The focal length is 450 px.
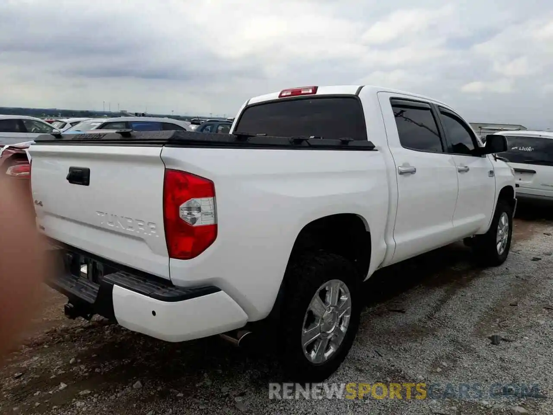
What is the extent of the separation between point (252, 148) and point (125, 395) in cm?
165

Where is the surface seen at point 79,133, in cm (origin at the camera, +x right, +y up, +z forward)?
(-120, 45, 277)

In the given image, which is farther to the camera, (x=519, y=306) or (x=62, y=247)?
(x=519, y=306)

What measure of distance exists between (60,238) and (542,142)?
28.5 ft

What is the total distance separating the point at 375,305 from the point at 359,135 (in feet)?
5.57

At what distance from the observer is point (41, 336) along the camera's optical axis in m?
3.42

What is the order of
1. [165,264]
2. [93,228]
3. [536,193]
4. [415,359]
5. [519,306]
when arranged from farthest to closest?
[536,193], [519,306], [415,359], [93,228], [165,264]

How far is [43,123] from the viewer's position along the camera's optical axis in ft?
45.5

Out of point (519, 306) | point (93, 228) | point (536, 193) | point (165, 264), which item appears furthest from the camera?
point (536, 193)

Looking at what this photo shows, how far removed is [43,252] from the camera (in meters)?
2.99

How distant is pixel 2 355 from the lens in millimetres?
3125

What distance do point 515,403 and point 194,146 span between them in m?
2.44

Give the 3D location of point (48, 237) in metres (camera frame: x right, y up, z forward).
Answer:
(-1.54, -0.20, 3.04)

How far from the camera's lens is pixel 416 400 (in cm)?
276

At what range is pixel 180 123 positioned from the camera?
1366 centimetres

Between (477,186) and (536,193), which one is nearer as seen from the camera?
(477,186)

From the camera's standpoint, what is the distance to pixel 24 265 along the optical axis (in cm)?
363

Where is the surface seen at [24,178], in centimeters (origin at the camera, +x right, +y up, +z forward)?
(-233, 27, 420)

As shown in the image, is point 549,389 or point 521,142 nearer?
point 549,389

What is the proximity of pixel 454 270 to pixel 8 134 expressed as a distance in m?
12.5

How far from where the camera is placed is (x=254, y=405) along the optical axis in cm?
266

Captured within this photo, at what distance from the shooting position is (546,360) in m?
3.27

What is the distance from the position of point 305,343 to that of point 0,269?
2822 mm
